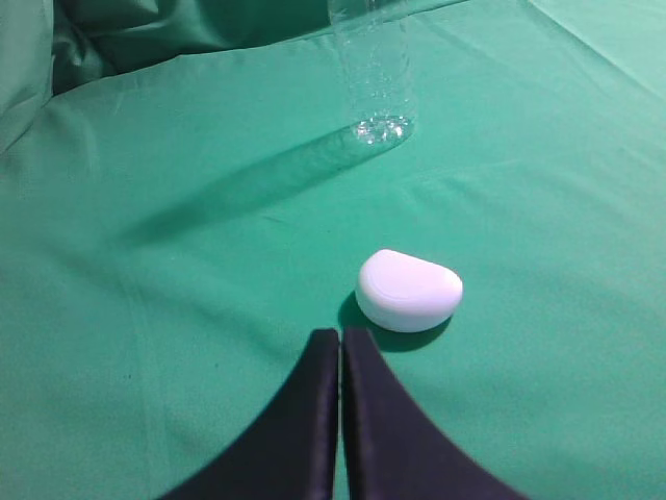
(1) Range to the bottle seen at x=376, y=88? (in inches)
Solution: 15.9 inches
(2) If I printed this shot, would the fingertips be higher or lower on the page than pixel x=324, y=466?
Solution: Higher
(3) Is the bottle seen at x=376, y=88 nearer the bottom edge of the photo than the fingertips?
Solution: No
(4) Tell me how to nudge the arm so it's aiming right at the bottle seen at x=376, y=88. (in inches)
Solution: Right by 1.2 inches, up by 1.3 inches
